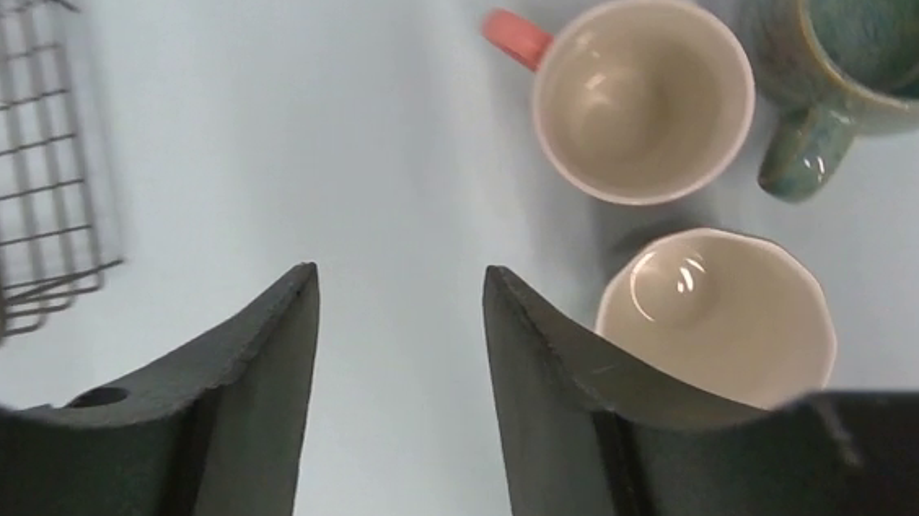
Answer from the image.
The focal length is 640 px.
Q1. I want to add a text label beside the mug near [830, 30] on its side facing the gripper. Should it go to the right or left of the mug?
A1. left

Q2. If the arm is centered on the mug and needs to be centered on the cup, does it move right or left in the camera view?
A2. left

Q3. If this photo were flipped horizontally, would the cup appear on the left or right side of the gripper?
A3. left

